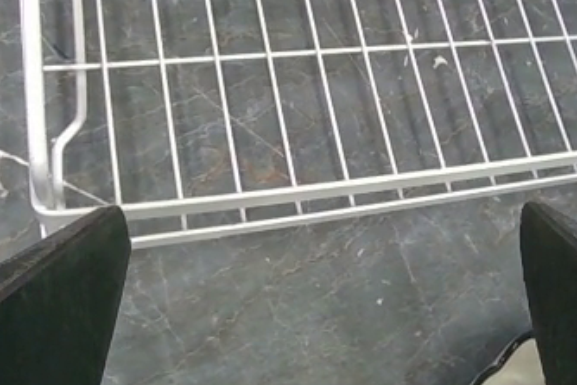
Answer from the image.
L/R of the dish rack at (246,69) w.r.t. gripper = left
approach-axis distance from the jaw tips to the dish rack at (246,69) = 7 inches
